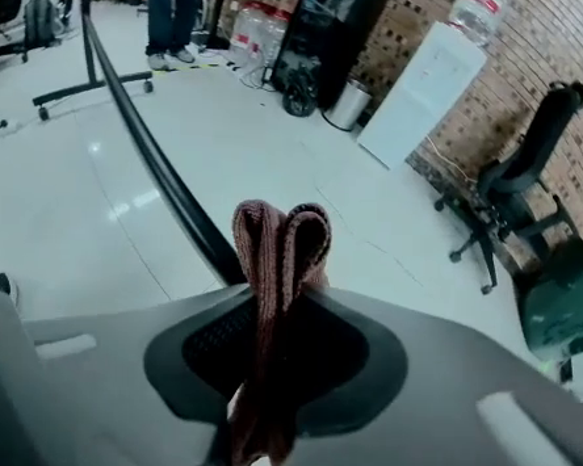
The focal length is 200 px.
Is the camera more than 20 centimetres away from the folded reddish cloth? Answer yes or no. No
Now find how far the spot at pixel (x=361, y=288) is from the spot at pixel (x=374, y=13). 135.7 centimetres
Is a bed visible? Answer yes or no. No
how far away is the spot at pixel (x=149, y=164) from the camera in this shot 12.5 centimetres
